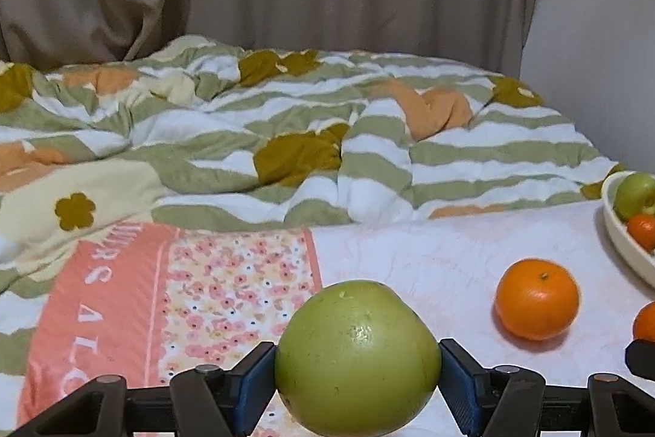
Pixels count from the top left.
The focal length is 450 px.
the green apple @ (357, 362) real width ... 4.9 centimeters
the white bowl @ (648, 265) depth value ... 31.8 centimeters
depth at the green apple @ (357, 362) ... 12.4 centimeters
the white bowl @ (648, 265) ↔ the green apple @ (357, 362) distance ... 30.9 centimeters
